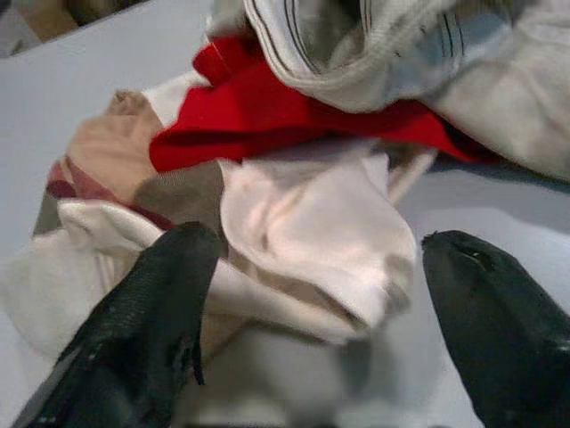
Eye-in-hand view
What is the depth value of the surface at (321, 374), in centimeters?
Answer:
14.0 centimeters.
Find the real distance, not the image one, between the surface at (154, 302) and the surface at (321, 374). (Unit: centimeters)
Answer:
9.4 centimeters.
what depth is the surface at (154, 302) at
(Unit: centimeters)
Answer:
6.6 centimeters.
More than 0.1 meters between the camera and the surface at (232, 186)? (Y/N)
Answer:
Y.
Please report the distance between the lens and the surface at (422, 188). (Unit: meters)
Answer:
0.180 meters.
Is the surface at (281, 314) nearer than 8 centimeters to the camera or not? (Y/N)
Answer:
N.
